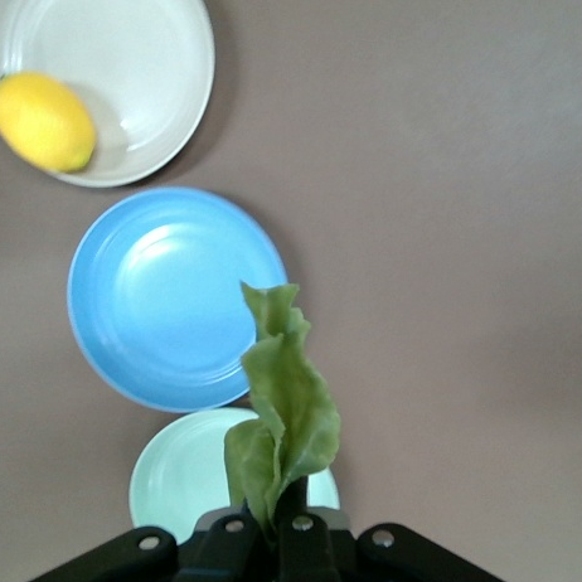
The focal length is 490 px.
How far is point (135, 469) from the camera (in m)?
0.459
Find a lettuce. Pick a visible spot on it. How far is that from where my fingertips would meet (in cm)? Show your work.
Where the fingertips would meet: at (280, 481), depth: about 16.4 cm
Lettuce: at (282, 411), depth: about 13.6 cm
Forward = object depth - fingertip depth = 13.6 - 16.4 = -2.8 cm
Right of the fingertips: about 0.2 cm
Down from the fingertips: about -3.0 cm
Total distance = sqrt(forward^2 + right^2 + down^2) = sqrt((-2.8)^2 + 0.2^2 + (-3.0)^2) = 4.1 cm
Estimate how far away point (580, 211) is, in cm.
40.6
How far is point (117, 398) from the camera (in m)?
0.473
